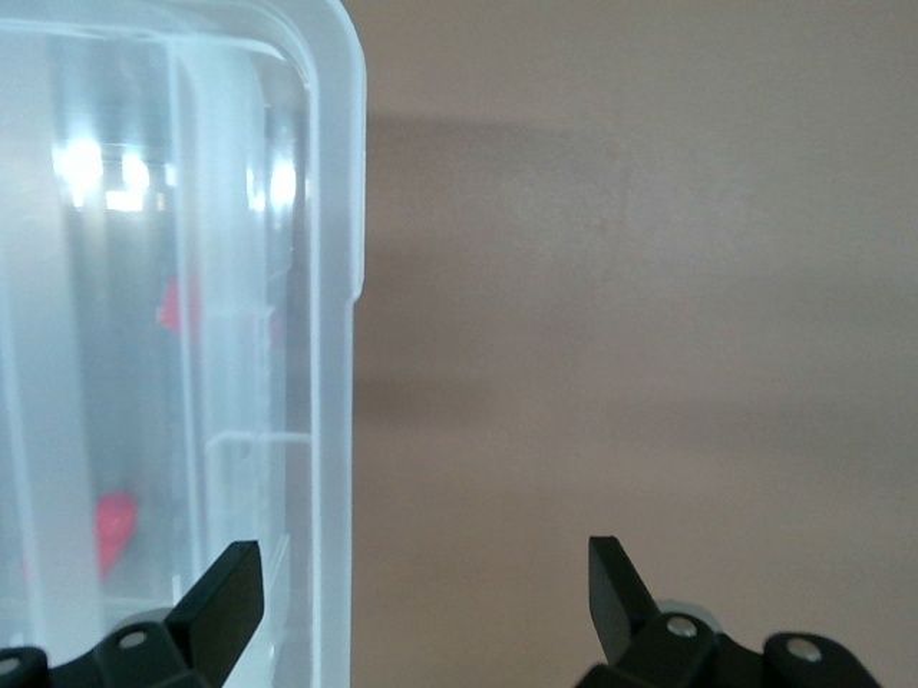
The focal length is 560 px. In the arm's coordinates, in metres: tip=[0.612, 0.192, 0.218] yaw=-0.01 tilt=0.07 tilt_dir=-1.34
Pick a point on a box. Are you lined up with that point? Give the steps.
Box: pixel (182, 135)
Going straight down, the gripper lands at: (437, 374)
Error right in the picture ≈ -0.133 m
Error up in the picture ≈ 0.148 m
Picture right, in the arm's axes = (cos(yaw), sin(yaw)) = (cos(-0.01), sin(-0.01)) = (1.000, -0.010)
Picture up, in the arm's axes = (-sin(yaw), cos(yaw)) = (0.010, 1.000)
Move = error right * picture right + error up * picture up = -0.133 * (1.000, -0.010) + 0.148 * (0.010, 1.000) = (-0.132, 0.149) m
New position = tip + move = (0.612, 0.192) + (-0.132, 0.149) = (0.480, 0.341) m
Distance to move = sqrt((-0.132)^2 + 0.149^2) = 0.199 m
Lined up (within 0.02 m)? 0.199 >= 0.02, so no
